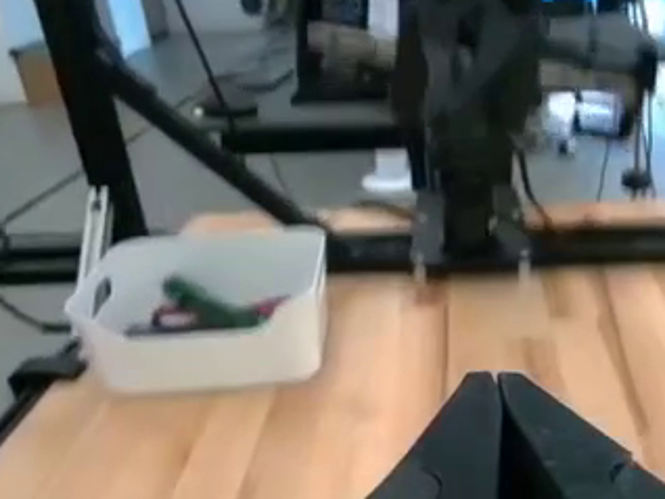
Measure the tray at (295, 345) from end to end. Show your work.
Actual size ~ 19.1 cm
Opposite edges: (70, 321), (325, 304)
Size in the image = sqrt((325 - 70)**2 + (321 - 304)**2) = 256 px
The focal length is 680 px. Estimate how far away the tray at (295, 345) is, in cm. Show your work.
Depth = focal length * actual size / size in the image = 680 * 19.1 / 256 = 50.7 cm
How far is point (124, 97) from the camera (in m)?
0.63
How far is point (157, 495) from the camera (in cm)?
45.2
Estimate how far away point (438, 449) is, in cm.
7.6
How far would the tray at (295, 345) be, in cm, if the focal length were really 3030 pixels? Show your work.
Depth = focal length * actual size / size in the image = 3030 * 19.1 / 256 = 226.1 cm
